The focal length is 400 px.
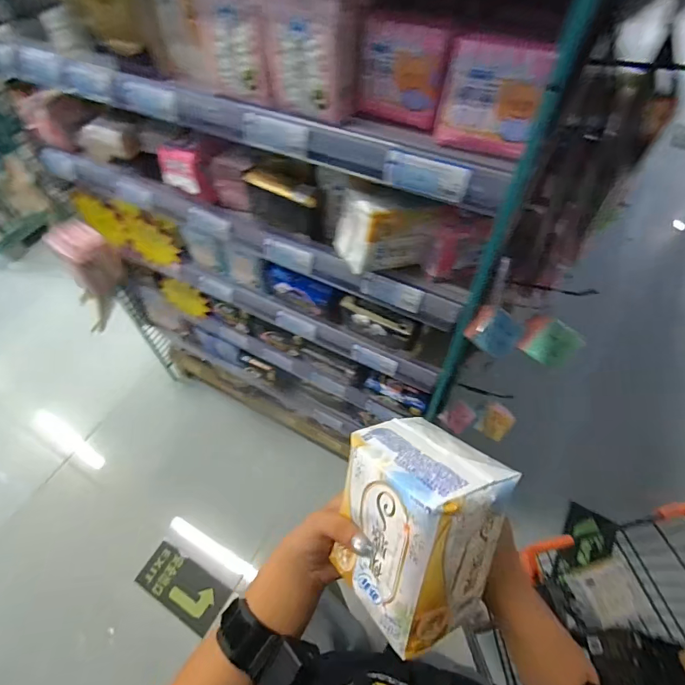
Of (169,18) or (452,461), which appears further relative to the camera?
(169,18)

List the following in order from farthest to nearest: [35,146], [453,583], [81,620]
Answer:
[81,620] > [35,146] > [453,583]

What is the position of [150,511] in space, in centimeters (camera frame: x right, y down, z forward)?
(-101.4, 89.4, 202.5)

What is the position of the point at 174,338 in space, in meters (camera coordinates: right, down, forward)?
(-0.614, -0.010, 1.430)

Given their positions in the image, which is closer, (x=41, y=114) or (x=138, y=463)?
(x=41, y=114)

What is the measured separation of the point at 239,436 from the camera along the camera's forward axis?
213.9 cm

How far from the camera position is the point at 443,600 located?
10.21 inches

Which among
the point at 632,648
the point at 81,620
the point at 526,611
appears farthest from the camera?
the point at 81,620

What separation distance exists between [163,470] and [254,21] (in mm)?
2058

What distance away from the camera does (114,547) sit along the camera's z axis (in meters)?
1.93

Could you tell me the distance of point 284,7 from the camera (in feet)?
1.45

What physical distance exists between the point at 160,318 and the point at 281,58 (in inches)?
41.18

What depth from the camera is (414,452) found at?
285 mm

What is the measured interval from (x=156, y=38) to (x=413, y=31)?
35.5 centimetres

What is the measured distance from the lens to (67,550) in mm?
1775

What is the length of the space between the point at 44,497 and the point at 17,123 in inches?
62.65

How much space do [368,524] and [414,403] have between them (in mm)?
578

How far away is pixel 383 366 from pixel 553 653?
20.74 inches

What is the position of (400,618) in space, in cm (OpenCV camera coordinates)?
(3.7, 17.9, 25.6)

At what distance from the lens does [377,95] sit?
1.581 feet

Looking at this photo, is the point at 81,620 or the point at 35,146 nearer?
the point at 35,146

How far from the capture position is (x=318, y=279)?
684mm

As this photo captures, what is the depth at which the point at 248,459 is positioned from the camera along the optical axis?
2167mm
